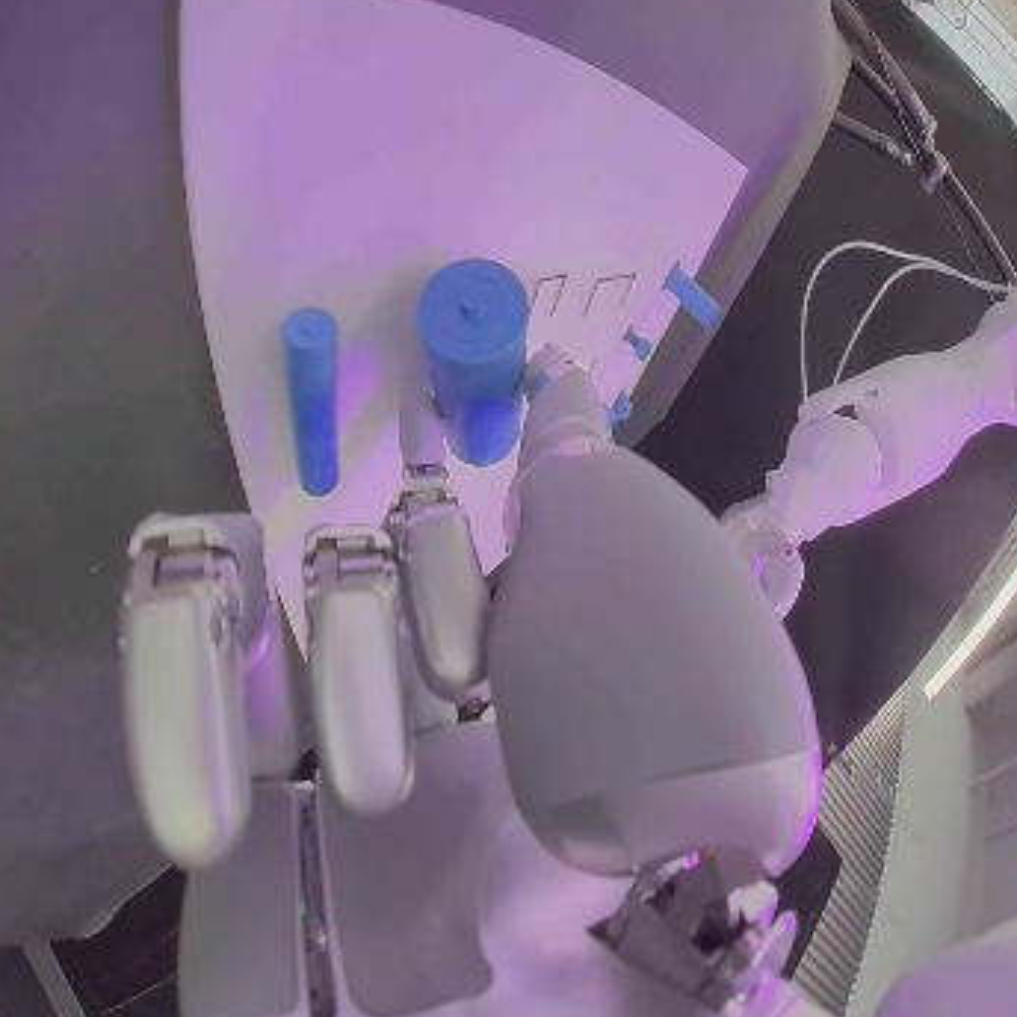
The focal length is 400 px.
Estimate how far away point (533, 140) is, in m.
0.11
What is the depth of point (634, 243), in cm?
20.5
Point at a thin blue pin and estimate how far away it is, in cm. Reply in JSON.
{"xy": [311, 394], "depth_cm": 9.4}
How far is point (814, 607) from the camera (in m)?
0.85
